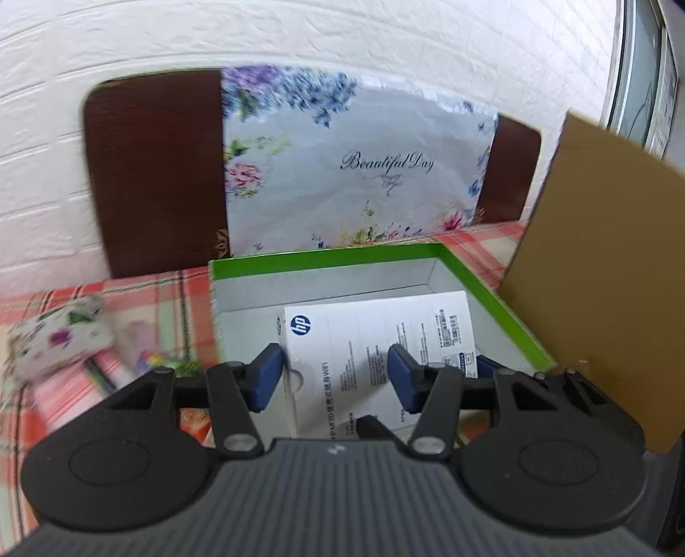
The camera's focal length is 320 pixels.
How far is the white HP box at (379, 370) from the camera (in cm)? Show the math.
True size ≈ 6.2 cm
Edge pixels: (373, 299), (384, 421)
Size in pixels = √((384 − 373)² + (421 − 299)²) = 122 px
Distance from the camera = focal length × true size ÷ size in pixels = 320 × 6.2 ÷ 122 = 16.3 cm
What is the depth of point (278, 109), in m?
0.332
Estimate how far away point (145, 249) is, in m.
0.355
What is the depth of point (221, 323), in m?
0.315
